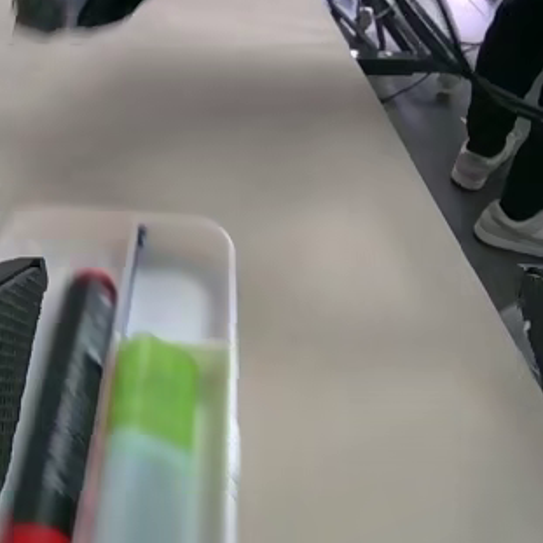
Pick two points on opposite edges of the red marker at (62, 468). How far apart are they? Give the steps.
Physical size ≈ 1.7 cm
Edges: (25, 461), (84, 473)
Size in pixels = √((84 - 25)² + (473 - 461)²) = 60 px
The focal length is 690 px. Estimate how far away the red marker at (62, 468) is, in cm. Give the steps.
Distance = focal length × physical size / size in pixels = 690 × 1.7 / 60 = 19.6 cm
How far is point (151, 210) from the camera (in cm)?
27.9
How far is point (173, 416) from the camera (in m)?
0.198
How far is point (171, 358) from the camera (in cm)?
21.2
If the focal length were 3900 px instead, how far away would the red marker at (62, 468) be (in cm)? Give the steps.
Distance = focal length × physical size / size in pixels = 3900 × 1.7 / 60 = 110.5 cm
